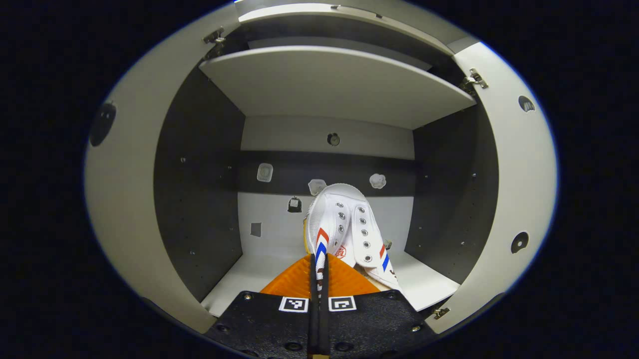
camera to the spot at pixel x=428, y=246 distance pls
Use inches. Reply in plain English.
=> The distance between the lens and the spot at pixel x=428, y=246 is 11.7in.
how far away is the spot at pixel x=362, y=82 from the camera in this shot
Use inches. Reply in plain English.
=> The distance from the camera to the spot at pixel x=362, y=82 is 8.6in.
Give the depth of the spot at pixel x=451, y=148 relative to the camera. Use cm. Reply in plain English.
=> The spot at pixel x=451, y=148 lies at roughly 24.9cm from the camera.
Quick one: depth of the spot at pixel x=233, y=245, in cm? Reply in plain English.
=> The spot at pixel x=233, y=245 lies at roughly 31.9cm from the camera.
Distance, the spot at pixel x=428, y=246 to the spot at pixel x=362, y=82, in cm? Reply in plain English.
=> Taking depth into account, the spot at pixel x=428, y=246 and the spot at pixel x=362, y=82 are 43.5cm apart.
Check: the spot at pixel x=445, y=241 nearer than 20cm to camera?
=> no
